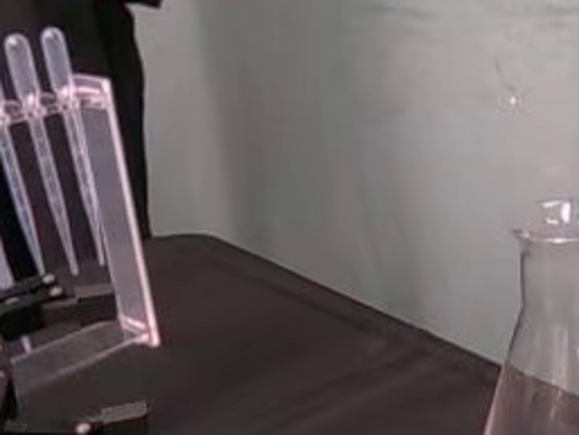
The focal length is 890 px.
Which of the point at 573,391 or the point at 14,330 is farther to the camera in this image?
the point at 14,330

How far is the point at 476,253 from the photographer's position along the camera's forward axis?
943mm

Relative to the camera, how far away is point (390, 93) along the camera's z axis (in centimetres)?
98.4

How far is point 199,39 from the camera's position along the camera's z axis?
1302mm

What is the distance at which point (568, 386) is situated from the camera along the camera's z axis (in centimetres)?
37.3

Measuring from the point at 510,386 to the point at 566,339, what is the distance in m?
0.037

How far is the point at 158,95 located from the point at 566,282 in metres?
1.167

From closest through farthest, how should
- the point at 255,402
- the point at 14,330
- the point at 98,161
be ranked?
1. the point at 14,330
2. the point at 255,402
3. the point at 98,161

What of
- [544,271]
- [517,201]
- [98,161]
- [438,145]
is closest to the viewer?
[544,271]

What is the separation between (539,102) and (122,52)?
0.620 metres

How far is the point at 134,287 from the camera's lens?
0.634 m

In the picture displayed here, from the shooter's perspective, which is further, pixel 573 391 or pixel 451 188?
pixel 451 188

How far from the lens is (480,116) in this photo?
0.879 m

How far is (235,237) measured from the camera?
4.560ft

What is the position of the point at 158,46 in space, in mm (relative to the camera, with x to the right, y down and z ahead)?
(-199, -263, 1411)

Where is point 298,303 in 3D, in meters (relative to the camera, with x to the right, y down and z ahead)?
(0.008, 0.066, 0.673)

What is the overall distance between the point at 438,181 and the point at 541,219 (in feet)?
1.934

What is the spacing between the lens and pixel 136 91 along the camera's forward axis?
1.249 metres

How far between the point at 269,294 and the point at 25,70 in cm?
24.7

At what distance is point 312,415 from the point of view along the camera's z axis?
525mm

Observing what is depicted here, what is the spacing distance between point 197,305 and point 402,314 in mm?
447

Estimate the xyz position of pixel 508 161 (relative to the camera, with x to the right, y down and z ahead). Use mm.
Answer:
(216, -55, 866)

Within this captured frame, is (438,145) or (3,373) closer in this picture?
(3,373)
